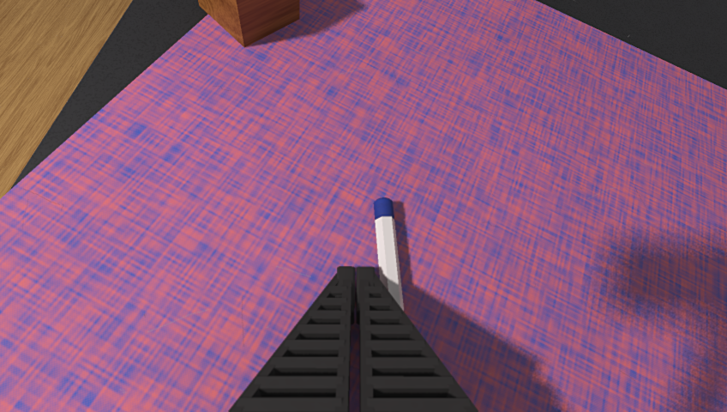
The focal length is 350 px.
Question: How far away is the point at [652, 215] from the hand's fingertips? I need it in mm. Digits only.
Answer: 174

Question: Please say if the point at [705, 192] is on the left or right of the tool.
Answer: right

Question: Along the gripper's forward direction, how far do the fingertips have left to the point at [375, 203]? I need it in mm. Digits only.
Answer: 29

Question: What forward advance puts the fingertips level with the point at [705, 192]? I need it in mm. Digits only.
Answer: 68

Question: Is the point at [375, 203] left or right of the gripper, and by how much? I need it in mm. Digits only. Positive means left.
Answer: -9

